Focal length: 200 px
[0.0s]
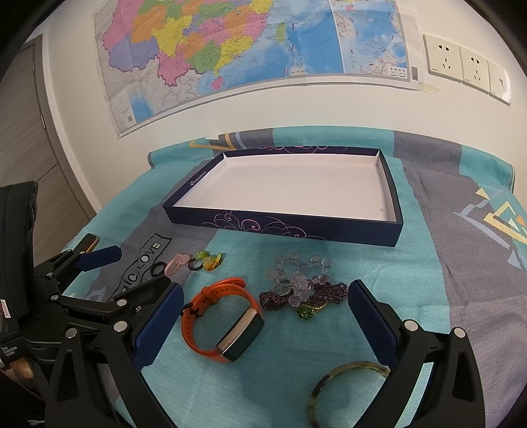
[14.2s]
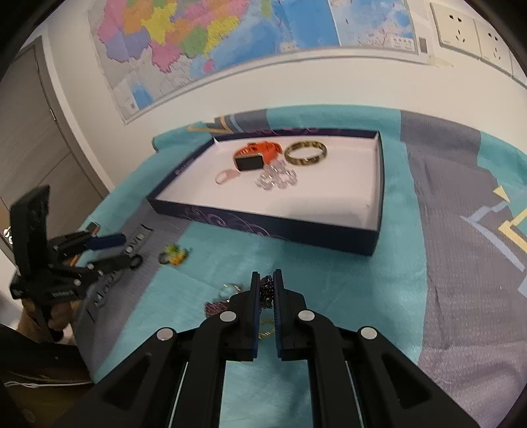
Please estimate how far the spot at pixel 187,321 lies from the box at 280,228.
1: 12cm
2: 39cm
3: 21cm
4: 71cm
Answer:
1: 12cm
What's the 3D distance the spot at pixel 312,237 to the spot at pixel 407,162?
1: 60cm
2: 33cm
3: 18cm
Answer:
3: 18cm
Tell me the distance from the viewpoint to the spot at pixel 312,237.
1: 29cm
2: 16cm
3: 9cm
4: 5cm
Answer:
2: 16cm
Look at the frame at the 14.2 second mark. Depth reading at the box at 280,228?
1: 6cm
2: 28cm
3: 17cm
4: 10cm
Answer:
3: 17cm
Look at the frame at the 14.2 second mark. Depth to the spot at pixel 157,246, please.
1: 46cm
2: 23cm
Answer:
2: 23cm
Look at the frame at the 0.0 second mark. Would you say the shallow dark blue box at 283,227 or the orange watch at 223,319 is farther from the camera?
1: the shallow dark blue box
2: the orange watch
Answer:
1: the shallow dark blue box
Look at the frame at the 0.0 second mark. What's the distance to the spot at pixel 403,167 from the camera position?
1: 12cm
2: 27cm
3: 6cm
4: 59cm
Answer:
2: 27cm
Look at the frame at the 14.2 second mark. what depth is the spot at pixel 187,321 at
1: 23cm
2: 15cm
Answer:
2: 15cm
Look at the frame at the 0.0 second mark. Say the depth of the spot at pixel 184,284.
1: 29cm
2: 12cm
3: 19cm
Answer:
3: 19cm
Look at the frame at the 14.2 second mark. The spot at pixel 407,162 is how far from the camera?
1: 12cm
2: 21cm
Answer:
2: 21cm
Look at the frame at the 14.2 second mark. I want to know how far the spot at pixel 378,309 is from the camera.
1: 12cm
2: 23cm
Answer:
1: 12cm
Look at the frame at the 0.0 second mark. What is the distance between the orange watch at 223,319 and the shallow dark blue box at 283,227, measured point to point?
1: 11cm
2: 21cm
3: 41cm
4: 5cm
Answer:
1: 11cm
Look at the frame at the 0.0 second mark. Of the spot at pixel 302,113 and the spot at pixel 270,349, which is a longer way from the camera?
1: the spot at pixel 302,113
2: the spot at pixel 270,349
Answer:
1: the spot at pixel 302,113
